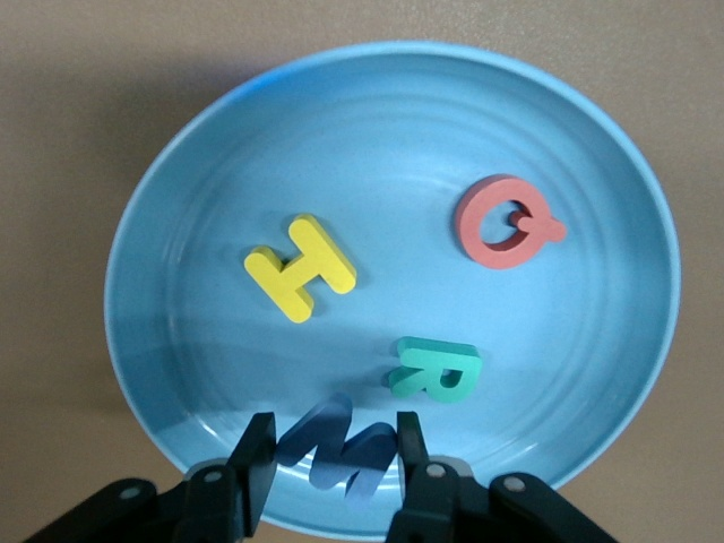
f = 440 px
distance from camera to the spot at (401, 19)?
5.3 in or so.
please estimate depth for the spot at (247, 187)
It's roughly 5.8 in from the lens.
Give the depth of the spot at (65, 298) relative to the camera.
Maybe 6.5 in.
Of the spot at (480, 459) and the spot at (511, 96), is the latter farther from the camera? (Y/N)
N
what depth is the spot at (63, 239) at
That's 6.1 in.
